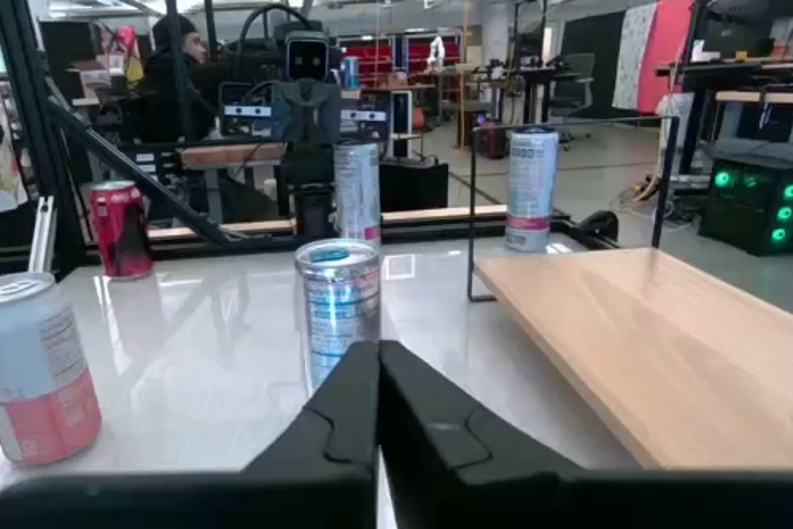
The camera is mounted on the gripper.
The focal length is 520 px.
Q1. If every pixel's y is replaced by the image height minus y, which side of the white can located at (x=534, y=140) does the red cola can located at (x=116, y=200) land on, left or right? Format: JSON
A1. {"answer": "left"}

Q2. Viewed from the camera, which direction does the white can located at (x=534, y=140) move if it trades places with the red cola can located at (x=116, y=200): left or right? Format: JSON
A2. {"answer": "left"}

